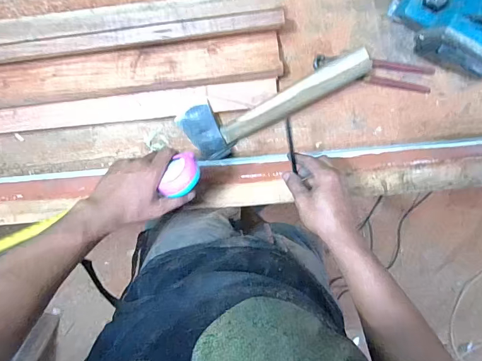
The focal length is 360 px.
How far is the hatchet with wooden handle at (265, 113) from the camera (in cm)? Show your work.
Opposite edges: (183, 132), (373, 65)
Actual span ≈ 36.4 cm
Apparent span = √((373 - 183)² + (132 - 65)²) = 201 px
Depth = focal length × actual span / apparent span = 360 × 36.4 / 201 = 65.2 cm
